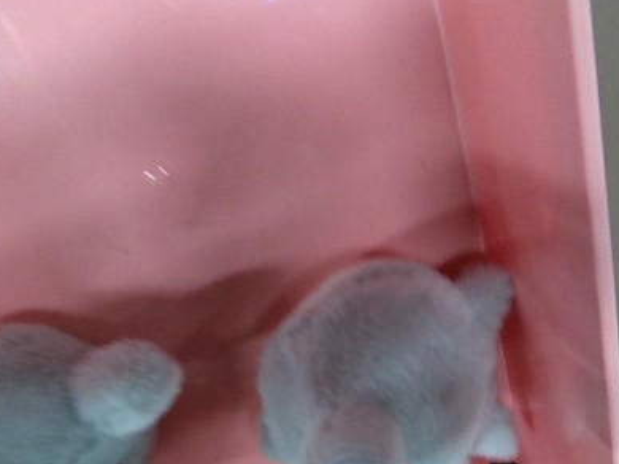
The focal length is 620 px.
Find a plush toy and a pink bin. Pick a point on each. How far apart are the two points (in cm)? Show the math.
Plush toy: at (378, 375), depth ≈ 19.5 cm
Pink bin: at (145, 97), depth ≈ 21.3 cm
Gap across the image ≈ 12.3 cm
Depth gap = 21.3 − 19.5 = 1.8 cm
Distance = √(gap across the image² + depth gap²) = √(12.3² + 1.8²) = 12.4 cm
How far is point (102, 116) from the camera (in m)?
0.215
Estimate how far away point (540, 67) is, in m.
0.138
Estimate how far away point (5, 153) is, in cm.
21.9
